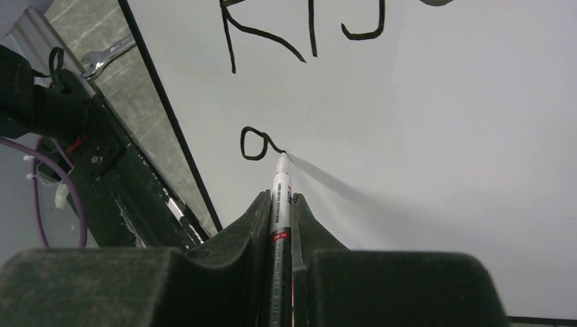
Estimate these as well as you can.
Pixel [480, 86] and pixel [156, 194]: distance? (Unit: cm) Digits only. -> 35.2
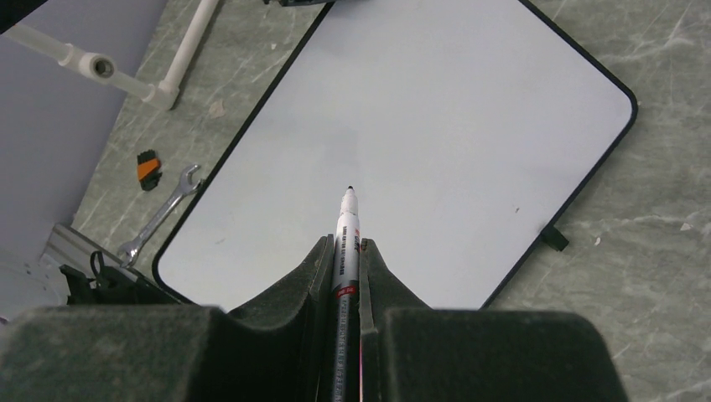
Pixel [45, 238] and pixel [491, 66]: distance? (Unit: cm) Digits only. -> 86.9
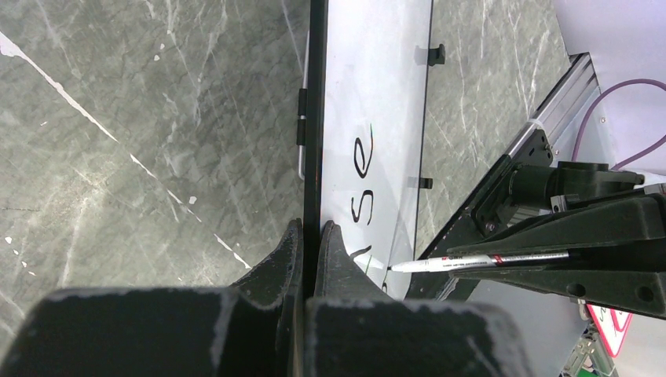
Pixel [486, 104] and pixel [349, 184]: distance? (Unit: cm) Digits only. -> 39.6
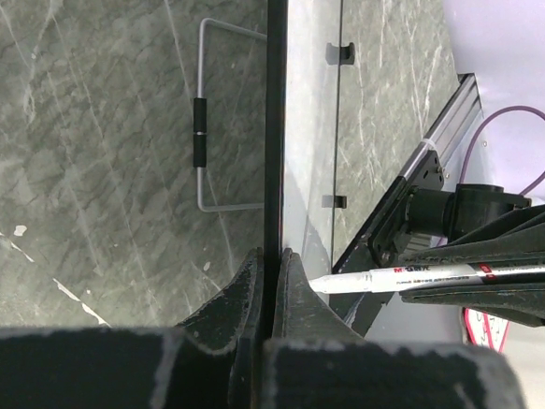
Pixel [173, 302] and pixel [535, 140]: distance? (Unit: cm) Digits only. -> 67.7
